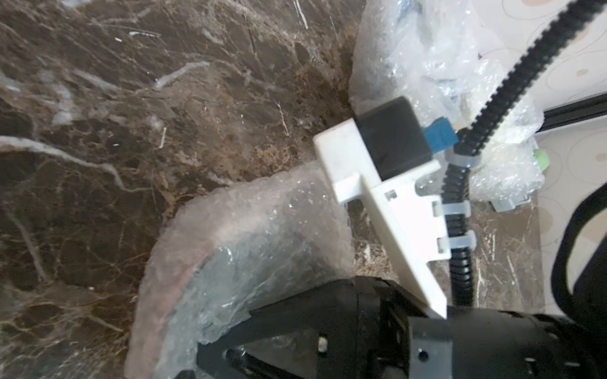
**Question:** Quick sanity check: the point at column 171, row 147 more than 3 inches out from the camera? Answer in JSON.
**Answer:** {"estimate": true}

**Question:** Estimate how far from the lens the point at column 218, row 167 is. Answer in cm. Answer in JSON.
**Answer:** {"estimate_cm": 20.0}

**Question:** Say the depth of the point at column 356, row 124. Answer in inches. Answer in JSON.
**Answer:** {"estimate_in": 5.6}

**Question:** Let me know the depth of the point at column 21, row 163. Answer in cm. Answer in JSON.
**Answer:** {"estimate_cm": 13.5}

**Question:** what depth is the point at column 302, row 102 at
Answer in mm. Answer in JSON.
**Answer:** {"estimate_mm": 259}

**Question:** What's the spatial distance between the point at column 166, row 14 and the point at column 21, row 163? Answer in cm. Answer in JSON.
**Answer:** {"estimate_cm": 11.5}

